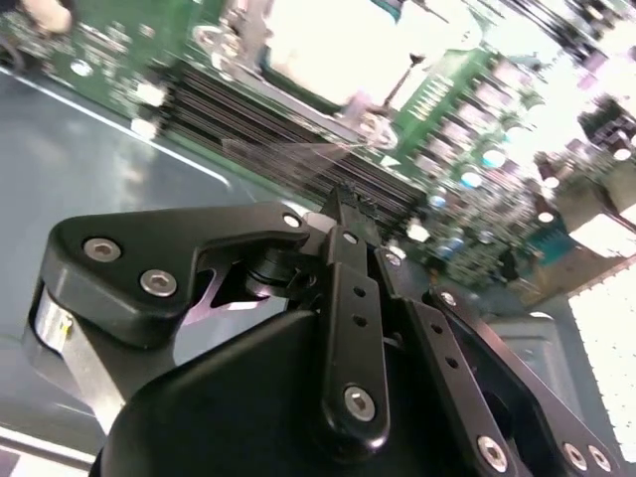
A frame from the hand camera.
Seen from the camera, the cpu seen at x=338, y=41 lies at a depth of 15.6 cm.
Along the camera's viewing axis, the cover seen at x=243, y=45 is 16.5 cm out.
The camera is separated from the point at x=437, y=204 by 20.6 cm.
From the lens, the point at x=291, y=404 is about 6.5 cm away.
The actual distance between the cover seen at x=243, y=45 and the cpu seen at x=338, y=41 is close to 4.0 cm.
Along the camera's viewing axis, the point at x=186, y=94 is 19.0 cm out.
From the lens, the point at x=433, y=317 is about 9.6 cm away.
